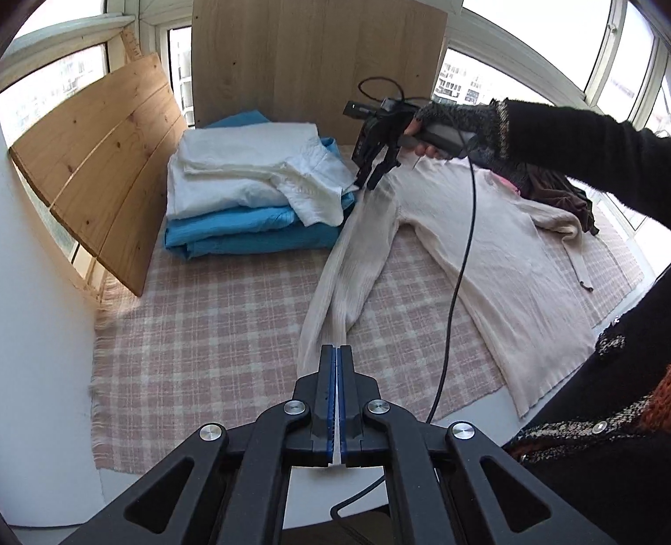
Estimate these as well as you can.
What's the distance from my viewpoint to the point at (201, 481)?

1.7in

From the camera's point of view, is the cream sweater at (486, 248) more than 8in away? True or false?

true

Is it the case that the point at (213, 344) lies farther from the camera than the point at (426, 143)? True or false?

false

Relative to the camera, is the point at (286, 441) farther off than the checked cloth at (201, 336)? True or false?

false

